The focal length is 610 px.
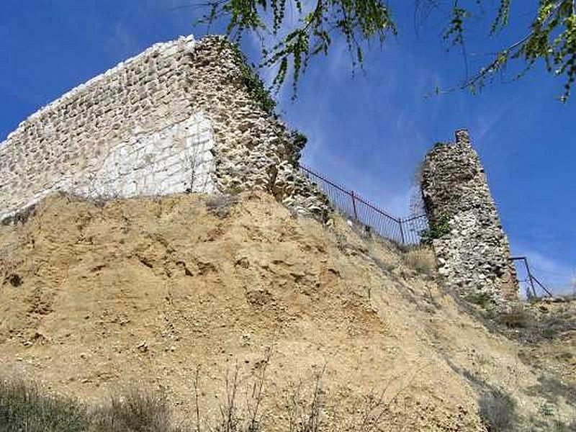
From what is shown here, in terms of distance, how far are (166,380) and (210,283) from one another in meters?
1.32

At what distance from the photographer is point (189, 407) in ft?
20.0

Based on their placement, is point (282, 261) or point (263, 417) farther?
point (282, 261)

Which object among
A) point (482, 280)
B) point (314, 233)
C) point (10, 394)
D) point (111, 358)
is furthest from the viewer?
point (482, 280)

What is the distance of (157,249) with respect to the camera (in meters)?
7.88

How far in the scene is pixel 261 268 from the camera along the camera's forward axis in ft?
24.5

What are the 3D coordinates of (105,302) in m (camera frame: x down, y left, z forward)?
(1.05, 2.20, 7.41)

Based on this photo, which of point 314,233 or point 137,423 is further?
point 314,233

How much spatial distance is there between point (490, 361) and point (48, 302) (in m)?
6.72

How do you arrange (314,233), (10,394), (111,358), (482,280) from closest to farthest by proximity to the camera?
(10,394), (111,358), (314,233), (482,280)

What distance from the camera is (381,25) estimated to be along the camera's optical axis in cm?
531

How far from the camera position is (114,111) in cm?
1145

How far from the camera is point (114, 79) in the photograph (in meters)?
12.0

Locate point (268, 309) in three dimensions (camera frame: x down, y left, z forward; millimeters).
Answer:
(1093, 230, 7137)

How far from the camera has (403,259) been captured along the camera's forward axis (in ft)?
51.3

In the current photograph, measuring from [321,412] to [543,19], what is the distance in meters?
4.07

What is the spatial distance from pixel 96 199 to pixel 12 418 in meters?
4.24

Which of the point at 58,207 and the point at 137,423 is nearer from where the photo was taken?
the point at 137,423

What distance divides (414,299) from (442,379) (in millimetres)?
3808

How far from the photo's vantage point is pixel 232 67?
1083 cm

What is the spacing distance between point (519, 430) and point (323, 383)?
9.36 feet

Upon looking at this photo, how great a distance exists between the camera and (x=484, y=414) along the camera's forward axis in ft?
23.6

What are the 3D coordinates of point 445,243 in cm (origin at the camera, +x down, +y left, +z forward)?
(81, -473, 1844)
